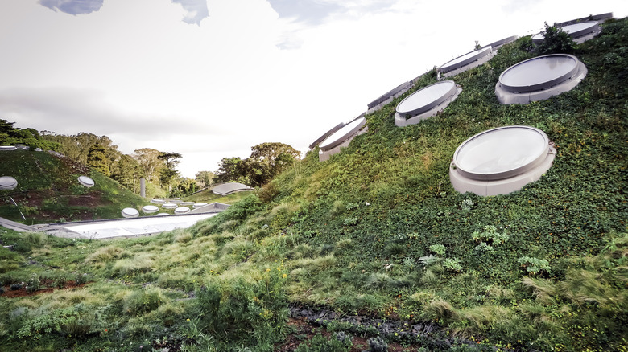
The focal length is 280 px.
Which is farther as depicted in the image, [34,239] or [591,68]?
[34,239]

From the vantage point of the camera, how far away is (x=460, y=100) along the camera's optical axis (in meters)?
10.9

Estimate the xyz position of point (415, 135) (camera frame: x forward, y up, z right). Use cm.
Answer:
(1060, 151, 376)

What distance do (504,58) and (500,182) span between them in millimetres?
8718

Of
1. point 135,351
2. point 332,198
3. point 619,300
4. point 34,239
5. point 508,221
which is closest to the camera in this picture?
point 619,300

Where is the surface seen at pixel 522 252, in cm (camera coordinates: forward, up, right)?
(492, -133, 359)

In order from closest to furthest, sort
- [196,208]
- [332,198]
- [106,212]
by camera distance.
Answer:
[332,198]
[106,212]
[196,208]

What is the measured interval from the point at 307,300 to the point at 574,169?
637cm

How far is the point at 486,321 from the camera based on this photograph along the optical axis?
12.3 ft

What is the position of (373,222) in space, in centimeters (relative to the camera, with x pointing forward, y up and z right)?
(755, -123, 159)

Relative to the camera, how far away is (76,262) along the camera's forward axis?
461 inches

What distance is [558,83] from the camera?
28.7 feet

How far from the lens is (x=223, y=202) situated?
33.8 m

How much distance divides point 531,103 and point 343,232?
719 cm

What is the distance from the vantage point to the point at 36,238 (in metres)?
14.2

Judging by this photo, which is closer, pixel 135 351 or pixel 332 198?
pixel 135 351

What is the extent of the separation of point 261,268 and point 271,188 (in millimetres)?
6636

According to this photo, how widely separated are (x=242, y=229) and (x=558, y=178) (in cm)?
955

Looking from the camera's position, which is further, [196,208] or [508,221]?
[196,208]

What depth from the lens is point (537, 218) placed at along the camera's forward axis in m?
5.44

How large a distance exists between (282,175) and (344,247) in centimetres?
930

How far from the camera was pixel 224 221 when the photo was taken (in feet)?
43.1

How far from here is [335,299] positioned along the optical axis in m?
5.06
